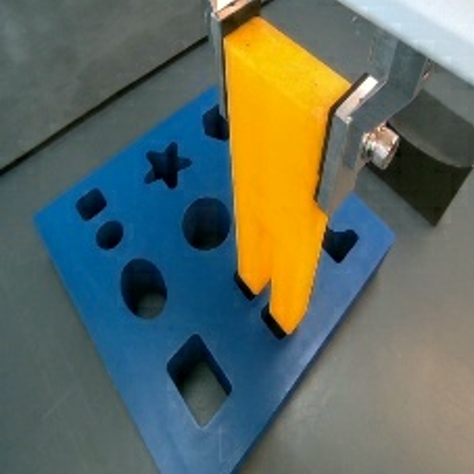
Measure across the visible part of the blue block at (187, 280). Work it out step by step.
Real size ≈ 23.1 cm
Opposite edges: (70, 192), (305, 369)
Apparent size = sqrt((305 - 70)^2 + (369 - 192)^2) = 294 px
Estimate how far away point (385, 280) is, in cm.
32.2
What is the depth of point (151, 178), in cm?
31.0
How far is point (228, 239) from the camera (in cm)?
27.7
